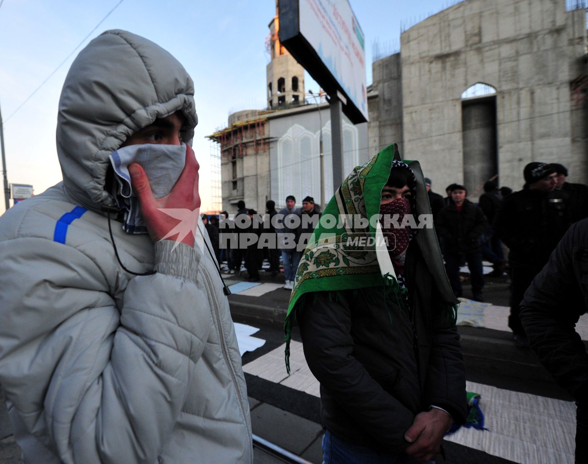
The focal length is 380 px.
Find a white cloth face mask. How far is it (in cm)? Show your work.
Location: (156, 175)
Endpoints: (122, 228), (164, 145)
Size in pixels = √((164 - 122)² + (228 - 145)²) = 93 px
True size ≈ 16.8 cm
Depth = focal length × true size / size in pixels = 380 × 16.8 / 93 = 68.6 cm
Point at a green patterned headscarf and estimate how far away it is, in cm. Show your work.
Location: (363, 260)
Endpoints: (286, 363), (421, 172)
Size in pixels = √((421 - 286)² + (363 - 172)²) = 234 px
True size ≈ 59.8 cm
Depth = focal length × true size / size in pixels = 380 × 59.8 / 234 = 97.1 cm
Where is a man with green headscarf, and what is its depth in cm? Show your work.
Location: (381, 319)
Endpoints: (369, 161), (390, 460)
Size in pixels = √((390 - 369)² + (460 - 161)²) = 300 px
True size ≈ 76.2 cm
Depth = focal length × true size / size in pixels = 380 × 76.2 / 300 = 96.5 cm
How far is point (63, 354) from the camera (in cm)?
57.4
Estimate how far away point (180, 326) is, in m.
0.629
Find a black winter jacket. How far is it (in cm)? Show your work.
Location: (383, 359)
Endpoints: (386, 449), (409, 246)
Size in pixels = √((409 - 386)² + (449 - 246)²) = 204 px
True size ≈ 51.5 cm
Depth = focal length × true size / size in pixels = 380 × 51.5 / 204 = 95.9 cm
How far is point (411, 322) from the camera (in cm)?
103.0
